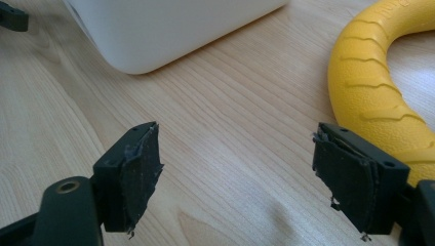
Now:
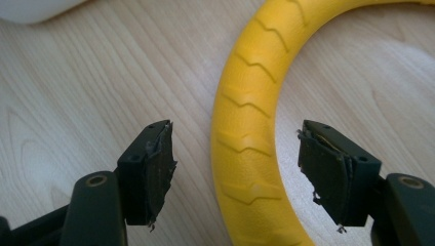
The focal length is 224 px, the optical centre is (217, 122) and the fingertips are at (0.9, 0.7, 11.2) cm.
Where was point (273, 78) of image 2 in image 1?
[387, 69]
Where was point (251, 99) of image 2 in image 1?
[383, 81]
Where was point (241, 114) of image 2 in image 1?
[380, 93]
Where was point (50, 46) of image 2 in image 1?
[155, 89]
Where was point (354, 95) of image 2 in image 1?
out of view
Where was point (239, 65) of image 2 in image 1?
[353, 63]
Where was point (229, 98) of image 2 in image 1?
[359, 85]
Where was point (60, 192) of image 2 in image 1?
[189, 217]
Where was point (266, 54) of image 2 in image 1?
[373, 54]
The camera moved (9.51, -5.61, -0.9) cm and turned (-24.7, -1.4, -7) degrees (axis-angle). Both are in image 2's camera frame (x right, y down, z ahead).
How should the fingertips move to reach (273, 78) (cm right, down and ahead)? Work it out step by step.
In image 1: (387, 69)
Lens distortion: small
With the camera's turn undone = (387, 69) rotated by (24.7, 1.4, 7) degrees = (446, -26)
Shift in x = 446 − 273 = 173 px
Pixels from centre = 446 − 217 = 229 px
Depth = (focal length × move right − pixels from centre × move ahead) ÷ shift = (224 × 9.51 − 229 × (-0.9)) ÷ 173 = (2130.24 − (-206.1)) ÷ 173 = 2336.34 ÷ 173 = 13.5 cm
Right of the camera = (x − centre x) × depth ÷ focal length = (273 − 217) × 13.5 ÷ 224 = 3.4 cm
Down from the camera = (y − centre y) × depth ÷ focal length = (78 − 122) × 13.5 ÷ 224 = -2.7 cm
From the fingertips = (right, down, depth) − fingertips = (3.4, -2.7, 13.5) − (0.9, 0.7, 11.2) = (2.5, -3.4, 2.3) cm
Would closing now pinch that exact spot? no
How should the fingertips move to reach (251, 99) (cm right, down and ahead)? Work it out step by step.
In image 1: (383, 81)
Lens distortion: small
With the camera's turn undone = (383, 81) rotated by (24.7, 1.4, 7) degrees = (434, -9)
Shift in x = 434 − 251 = 183 px
Pixels from centre = 434 − 217 = 217 px
Depth = (focal length × move right − pixels from centre × move ahead) ÷ shift = (224 × 9.51 − 217 × (-0.9)) ÷ 183 = (2130.24 − (-195.3)) ÷ 183 = 2325.54 ÷ 183 = 12.7 cm
Right of the camera = (x − centre x) × depth ÷ focal length = (251 − 217) × 12.7 ÷ 224 = 1.9 cm
Down from the camera = (y − centre y) × depth ÷ focal length = (99 − 122) × 12.7 ÷ 224 = -1.3 cm
From the fingertips = (right, down, depth) − fingertips = (1.9, -1.3, 12.7) − (0.9, 0.7, 11.2) = (1.0, -2.0, 1.5) cm
Would closing now pinch that exact spot? no
